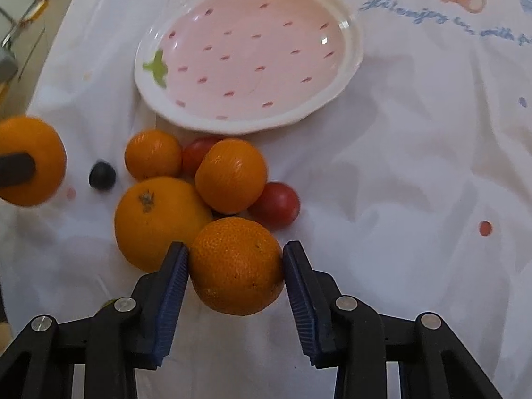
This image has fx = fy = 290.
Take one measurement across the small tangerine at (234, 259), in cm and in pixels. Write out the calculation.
Actual size ~ 4.4 cm
Endpoints: (231, 216), (240, 316)
Size in the image = sqrt((240 - 231)**2 + (316 - 216)**2) = 100 px
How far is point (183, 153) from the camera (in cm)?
20.2
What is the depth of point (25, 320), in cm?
18.5
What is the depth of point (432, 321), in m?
0.063
